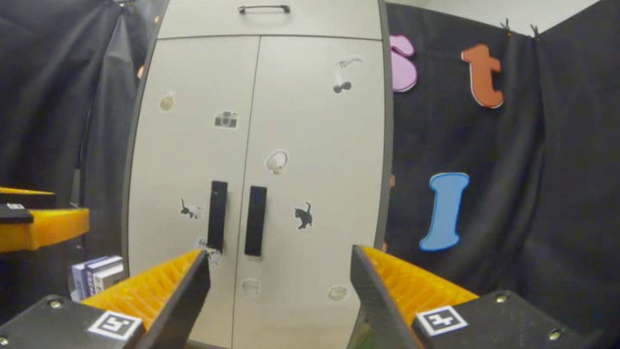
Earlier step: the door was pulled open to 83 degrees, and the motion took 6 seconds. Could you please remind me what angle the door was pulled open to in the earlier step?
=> 83 degrees
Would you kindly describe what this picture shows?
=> A gripper with orange and black fingers faces a pale two-door cabinet decorated with stickers, with dark curtains and colourful letter shapes around it.
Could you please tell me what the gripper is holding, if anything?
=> Nothing; it appears empty.
what depth is the spot at (368, 223) at
I need it in centimeters. Leave out the unit.
=> 50.9
is the pale cabinet located at (258, 180) further away than 21 cm from cam
=> Yep.
What's the z-distance of the spot at (352, 26) from the camera? I need it in centimeters. Leave out the unit.
=> 52.7
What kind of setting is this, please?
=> Indoors, with dark curtains hung behind.
